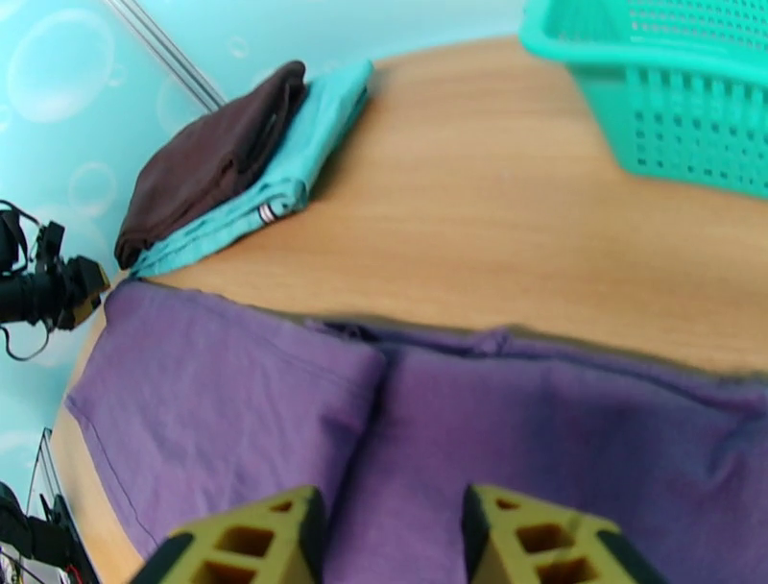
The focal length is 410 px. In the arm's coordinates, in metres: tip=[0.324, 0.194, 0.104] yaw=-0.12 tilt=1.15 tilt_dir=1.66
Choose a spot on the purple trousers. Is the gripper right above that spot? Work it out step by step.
Purple trousers: at (240, 384)
Where the gripper would land: (487, 521)
Offset right in the image ≈ -0.150 m
Offset up in the image ≈ 0.092 m
Image right, in the arm's axes = (cos(yaw), sin(yaw)) = (cos(-0.12), sin(-0.12)) = (0.993, -0.120)
Image up, in the arm's axes = (-sin(yaw), cos(yaw)) = (0.120, 0.993)
Move = offset right × image right + offset up × image up = -0.150 × (0.993, -0.120) + 0.092 × (0.120, 0.993) = (-0.138, 0.109) m
New position = tip + move = (0.324, 0.194) + (-0.138, 0.109) = (0.186, 0.303) m
Length of the move = √((-0.138)² + 0.109²) = 0.176 m
Lined up (within 0.02 m)? 0.176 ≥ 0.02, so no
